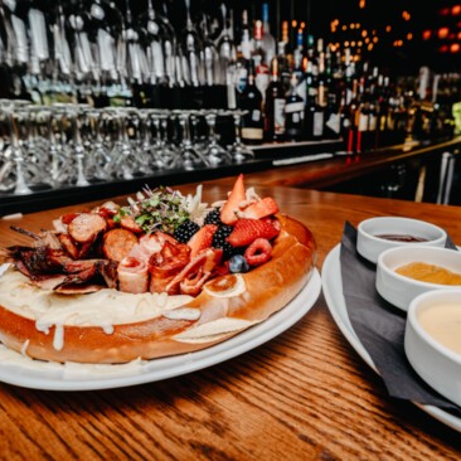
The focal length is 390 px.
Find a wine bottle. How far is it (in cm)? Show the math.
Position in the image: (275, 106)
Opposite edges: (275, 141), (276, 58)
Size in pixels = sqrt((276 - 275)^2 + (141 - 58)^2) = 83 px
Actual size ≈ 26.7 cm
Distance = focal length * actual size / size in pixels = 390 * 26.7 / 83 = 125.5 cm
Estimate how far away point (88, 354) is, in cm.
24.6
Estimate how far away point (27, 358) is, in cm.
25.2
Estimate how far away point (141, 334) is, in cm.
24.8
